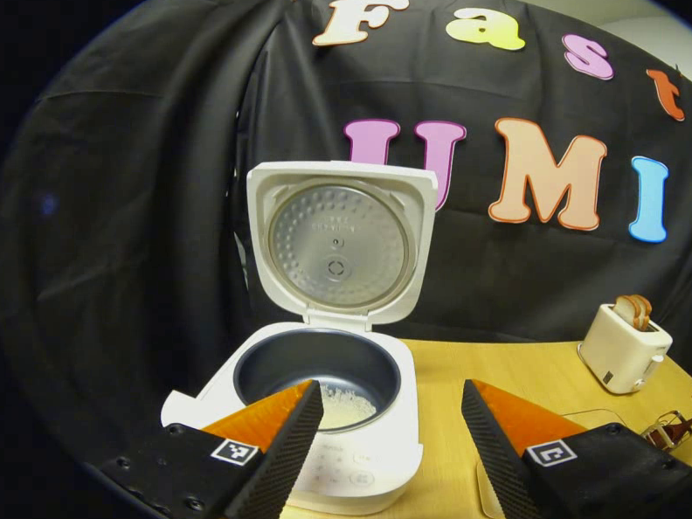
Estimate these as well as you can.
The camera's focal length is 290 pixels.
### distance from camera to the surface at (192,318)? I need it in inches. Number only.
25.2

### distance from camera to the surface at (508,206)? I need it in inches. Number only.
22.1

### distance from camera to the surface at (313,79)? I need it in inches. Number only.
24.0

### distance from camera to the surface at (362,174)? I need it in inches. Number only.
11.1

